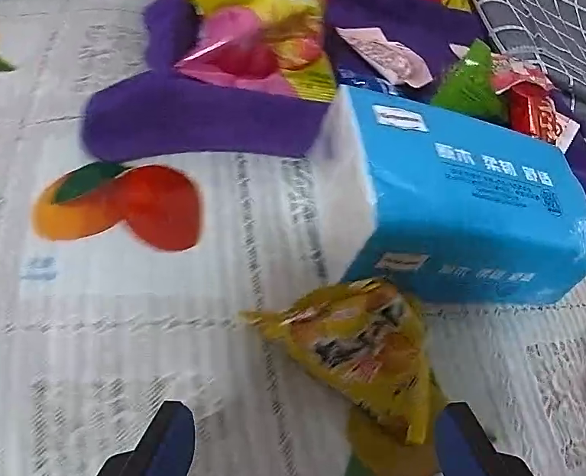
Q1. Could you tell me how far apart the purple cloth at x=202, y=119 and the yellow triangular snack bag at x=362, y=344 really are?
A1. Looks like 0.137 m.

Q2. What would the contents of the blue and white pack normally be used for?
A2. Wiping hands or faces

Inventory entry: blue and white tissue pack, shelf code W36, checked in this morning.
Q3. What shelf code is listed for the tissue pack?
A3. W36

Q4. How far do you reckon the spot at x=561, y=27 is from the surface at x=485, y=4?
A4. Best guess: 0.140 m.

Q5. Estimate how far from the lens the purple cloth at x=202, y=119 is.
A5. Depth: 0.229 m.

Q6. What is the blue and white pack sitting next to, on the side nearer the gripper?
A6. It is next to a yellow, triangular snack packet.

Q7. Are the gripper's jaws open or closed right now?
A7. Open

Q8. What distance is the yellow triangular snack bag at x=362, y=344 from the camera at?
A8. I'd estimate 0.170 m.

